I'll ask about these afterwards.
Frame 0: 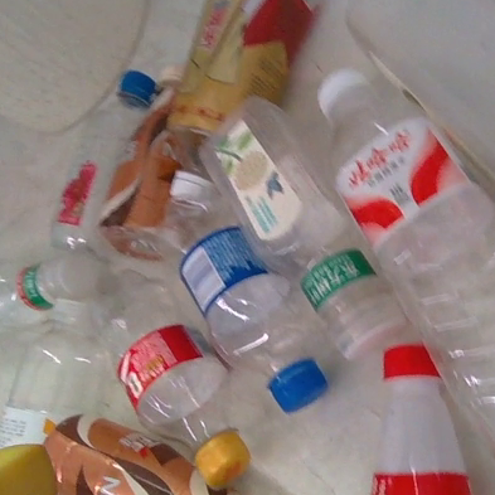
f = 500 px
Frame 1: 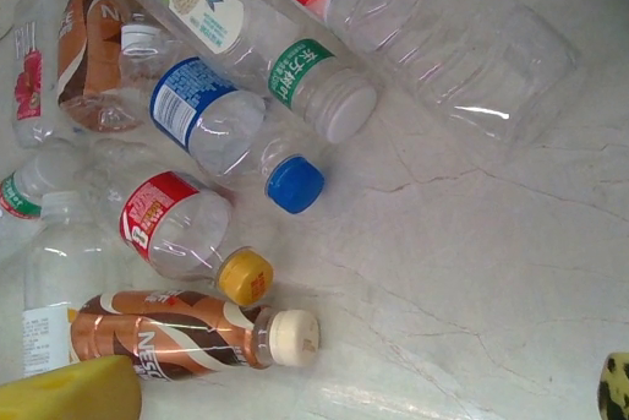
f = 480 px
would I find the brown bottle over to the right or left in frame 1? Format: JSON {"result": "left"}
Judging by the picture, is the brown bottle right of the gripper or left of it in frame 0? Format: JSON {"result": "left"}
